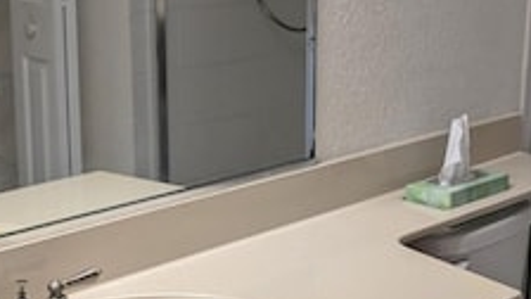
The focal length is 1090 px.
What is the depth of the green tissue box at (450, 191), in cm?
215.6
